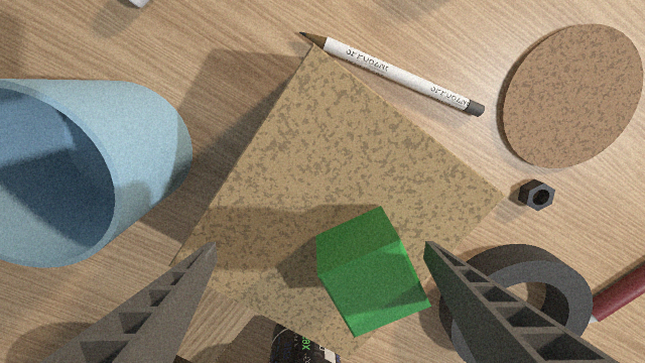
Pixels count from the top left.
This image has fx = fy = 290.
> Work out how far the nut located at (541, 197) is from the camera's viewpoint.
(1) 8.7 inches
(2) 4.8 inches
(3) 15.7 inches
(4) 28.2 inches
1
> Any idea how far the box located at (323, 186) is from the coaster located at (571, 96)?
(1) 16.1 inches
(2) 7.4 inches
2
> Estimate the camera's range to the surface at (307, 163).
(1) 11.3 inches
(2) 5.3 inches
2
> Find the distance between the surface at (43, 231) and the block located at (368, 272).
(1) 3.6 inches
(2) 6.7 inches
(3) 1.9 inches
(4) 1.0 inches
2
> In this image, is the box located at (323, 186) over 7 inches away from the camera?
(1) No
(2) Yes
1
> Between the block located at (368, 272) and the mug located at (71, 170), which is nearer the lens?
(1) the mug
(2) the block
2
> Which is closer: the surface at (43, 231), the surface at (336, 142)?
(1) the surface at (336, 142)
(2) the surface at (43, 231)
1
